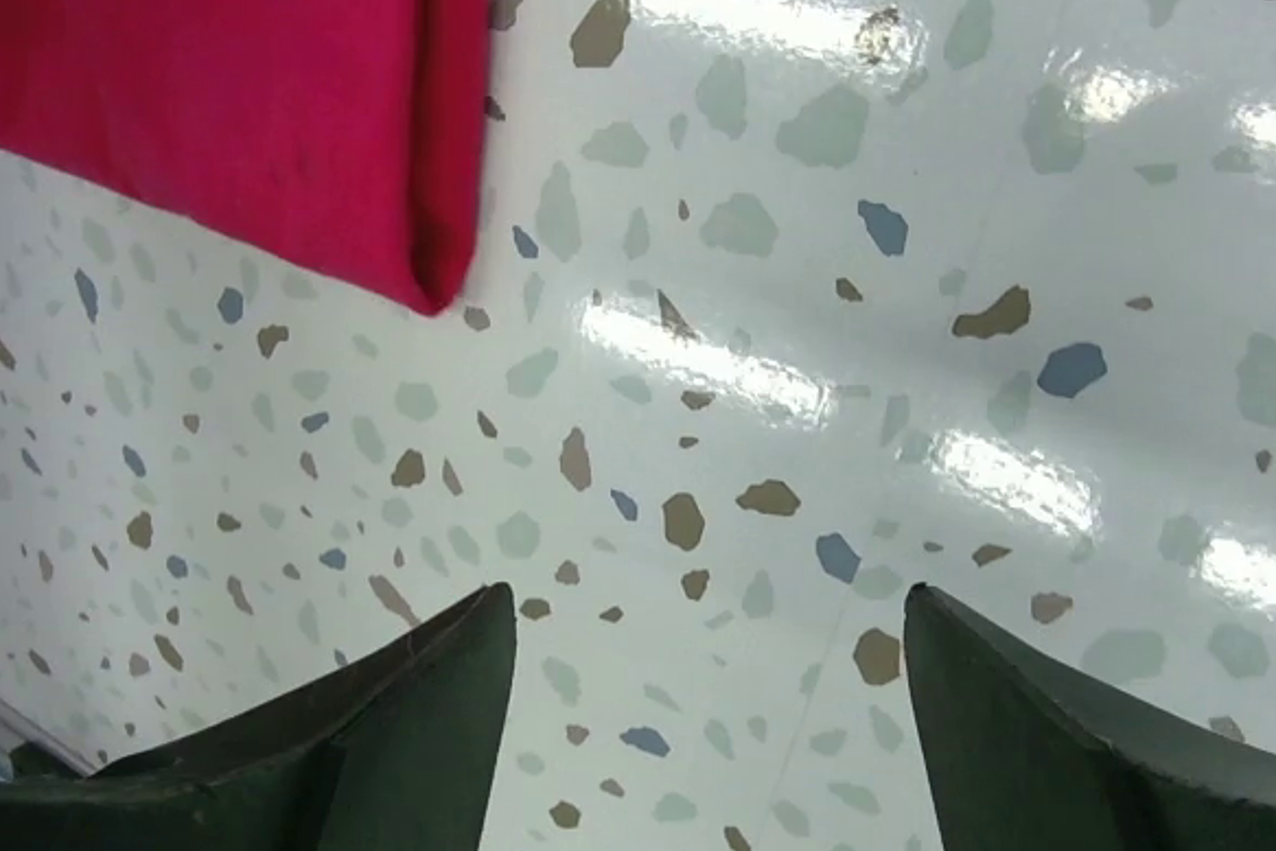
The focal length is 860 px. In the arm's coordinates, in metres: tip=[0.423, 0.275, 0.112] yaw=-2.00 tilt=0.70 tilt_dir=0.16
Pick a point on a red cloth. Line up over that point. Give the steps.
Red cloth: at (287, 106)
Spot straight below the gripper: (864, 467)
Offset right in the image ~ -0.174 m
Offset up in the image ~ 0.097 m
Image right, in the arm's axes = (cos(yaw), sin(yaw)) = (cos(-2.00), sin(-2.00)) = (-0.416, -0.909)
Image up, in the arm's axes = (-sin(yaw), cos(yaw)) = (0.909, -0.416)
Move = offset right * image right + offset up * image up = -0.174 * (-0.416, -0.909) + 0.097 * (0.909, -0.416) = (0.161, 0.118) m
Goal = tip + move = (0.423, 0.275) + (0.161, 0.118) = (0.584, 0.393) m
Length of the move = sqrt(0.161**2 + 0.118**2) = 0.200 m
Lined up to begin with (within 0.02 m)? 0.200 >= 0.02, so no
